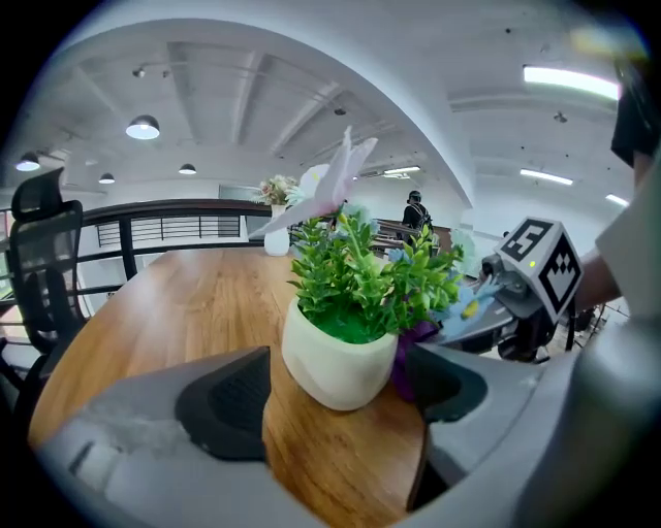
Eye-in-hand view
- depth reading for the white pot at (336, 361): 10.8 centimeters
- pixel (325, 359) distance to camera: 11.0 centimeters
- camera range to pixel (203, 309): 22.1 centimeters
